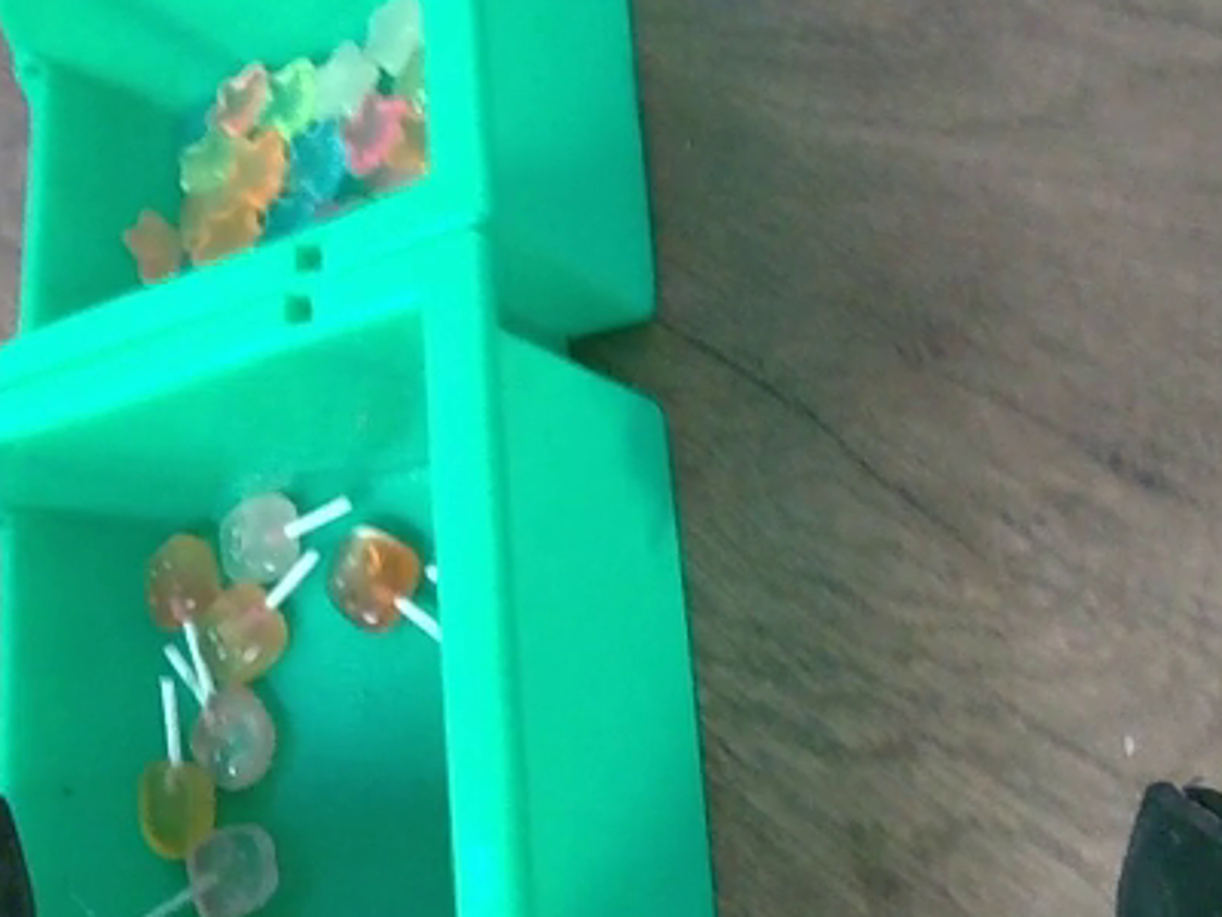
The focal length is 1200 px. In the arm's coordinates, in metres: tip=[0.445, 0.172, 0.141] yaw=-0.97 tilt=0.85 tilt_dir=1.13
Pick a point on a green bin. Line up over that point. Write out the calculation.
Green bin: at (481, 811)
Going straight down, the gripper lands at: (948, 807)
Gap right in the image: about -0.041 m
Gap up in the image: about 0.002 m
Image right, in the arm's axes = (cos(yaw), sin(yaw)) = (cos(-0.97), sin(-0.97)) = (0.565, -0.825)
Image up, in the arm's axes = (-sin(yaw), cos(yaw)) = (0.825, 0.565)
Move = gap right * image right + gap up * image up = -0.041 * (0.565, -0.825) + 0.002 * (0.825, 0.565) = (-0.022, 0.035) m
Target = tip + move = (0.445, 0.172) + (-0.022, 0.035) = (0.423, 0.207) m
Distance to move = sqrt((-0.022)^2 + 0.035^2) = 0.041 m
Already lined up (within 0.02 m)? 0.041 >= 0.02, so no
